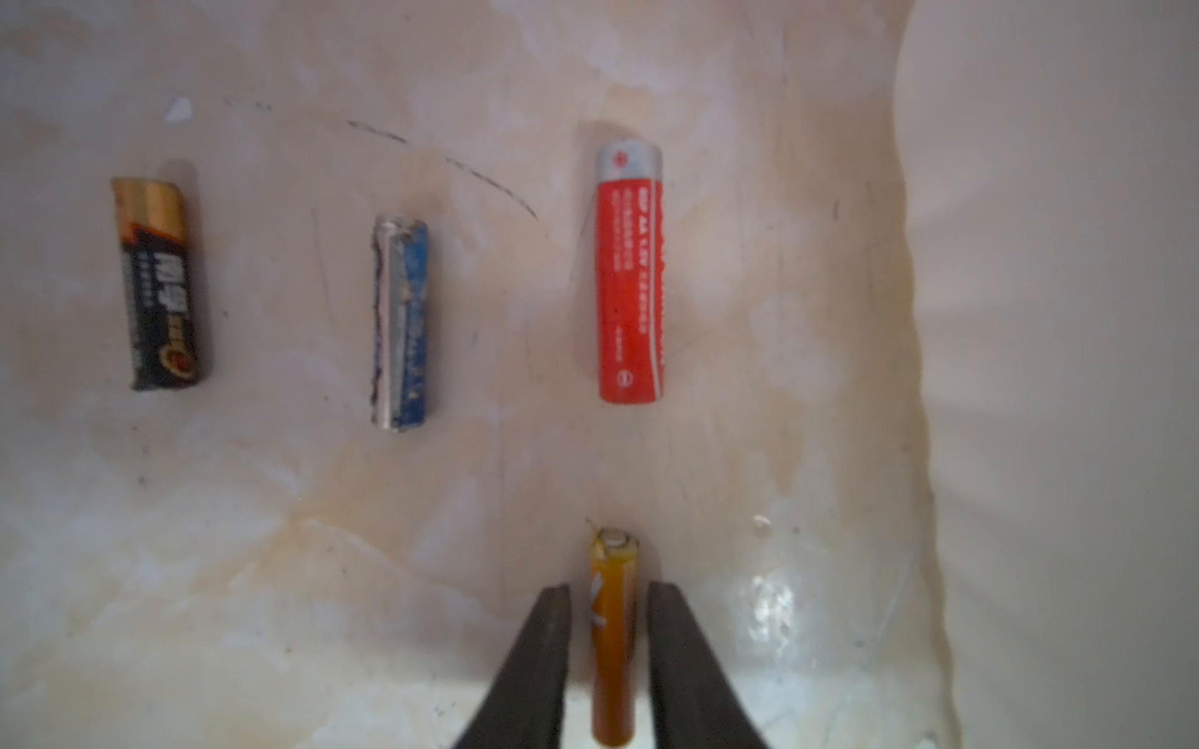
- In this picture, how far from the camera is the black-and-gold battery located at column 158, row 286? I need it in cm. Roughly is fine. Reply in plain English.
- The distance between the lens and the black-and-gold battery located at column 158, row 286 is 9 cm.
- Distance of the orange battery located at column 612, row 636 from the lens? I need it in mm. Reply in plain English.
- The camera sees the orange battery located at column 612, row 636 at a depth of 93 mm.
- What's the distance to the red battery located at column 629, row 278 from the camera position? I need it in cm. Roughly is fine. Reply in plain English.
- The camera sees the red battery located at column 629, row 278 at a depth of 8 cm.
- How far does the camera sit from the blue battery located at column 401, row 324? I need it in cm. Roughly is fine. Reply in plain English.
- The camera is separated from the blue battery located at column 401, row 324 by 9 cm.
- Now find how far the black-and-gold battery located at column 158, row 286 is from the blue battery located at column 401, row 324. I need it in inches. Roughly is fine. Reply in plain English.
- Measured point to point, the blue battery located at column 401, row 324 and the black-and-gold battery located at column 158, row 286 are 2 in apart.
